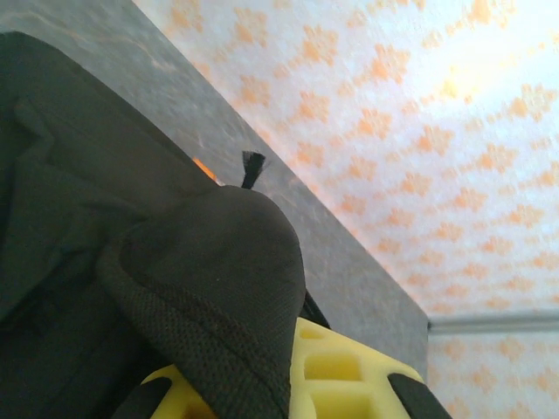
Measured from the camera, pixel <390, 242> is 72 centimeters away.
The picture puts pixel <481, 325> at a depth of 84 centimeters.
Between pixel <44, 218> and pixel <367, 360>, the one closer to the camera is pixel <367, 360>.
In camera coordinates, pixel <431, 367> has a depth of 87 centimeters.
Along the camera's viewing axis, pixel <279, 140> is 59 centimeters out.
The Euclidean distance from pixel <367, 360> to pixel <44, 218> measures 16 centimeters.
